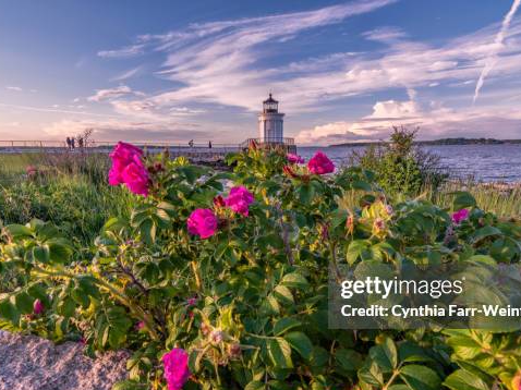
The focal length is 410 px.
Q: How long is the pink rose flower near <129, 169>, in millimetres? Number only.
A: 90
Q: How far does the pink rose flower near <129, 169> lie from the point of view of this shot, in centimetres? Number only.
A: 62
